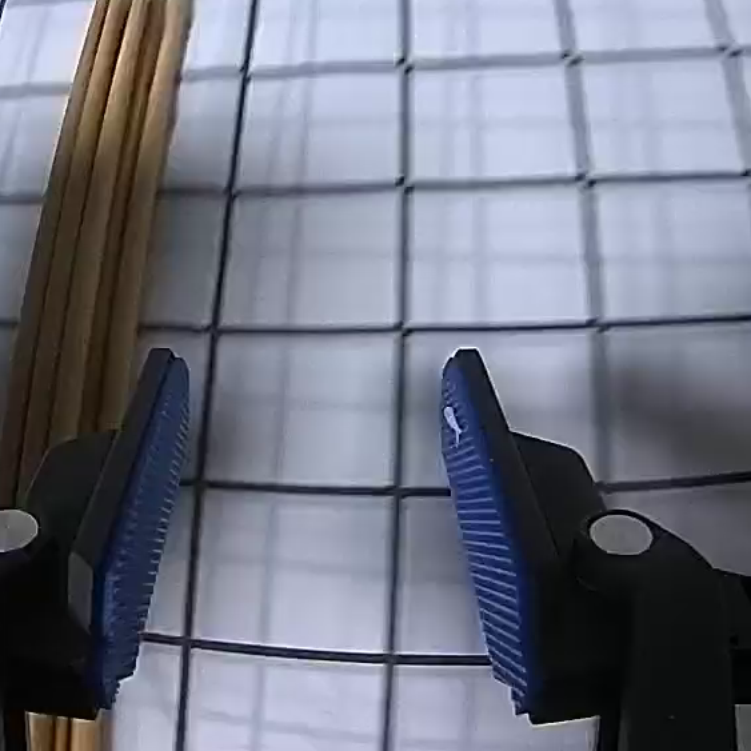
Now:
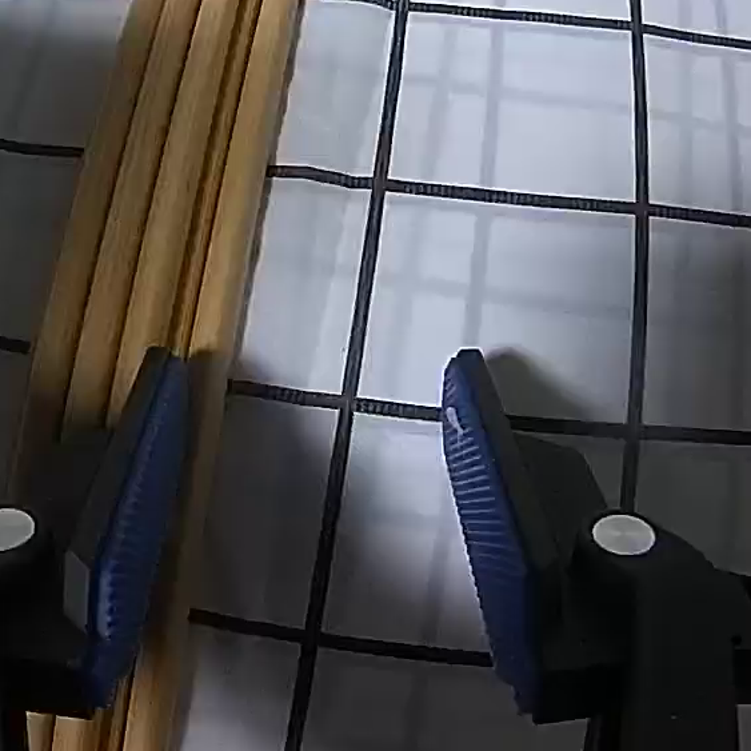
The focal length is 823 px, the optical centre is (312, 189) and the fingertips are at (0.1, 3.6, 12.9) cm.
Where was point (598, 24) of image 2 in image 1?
[380, 191]
